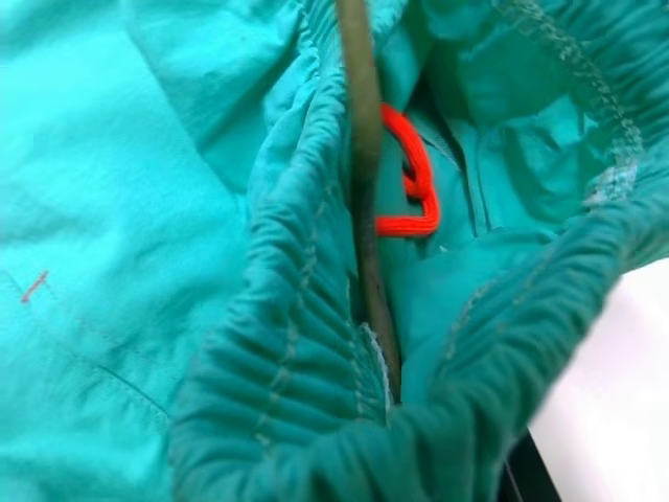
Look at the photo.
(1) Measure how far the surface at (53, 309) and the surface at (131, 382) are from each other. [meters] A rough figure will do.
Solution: roughly 0.03 m
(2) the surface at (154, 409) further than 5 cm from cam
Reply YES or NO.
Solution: YES
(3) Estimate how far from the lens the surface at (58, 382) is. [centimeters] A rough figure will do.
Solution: Somewhere near 9 cm.
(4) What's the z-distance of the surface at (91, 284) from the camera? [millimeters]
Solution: About 96 mm from the camera.
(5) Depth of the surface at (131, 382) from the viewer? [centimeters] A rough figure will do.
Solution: It's roughly 9 cm from the lens.
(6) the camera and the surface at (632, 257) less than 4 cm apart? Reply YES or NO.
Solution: NO
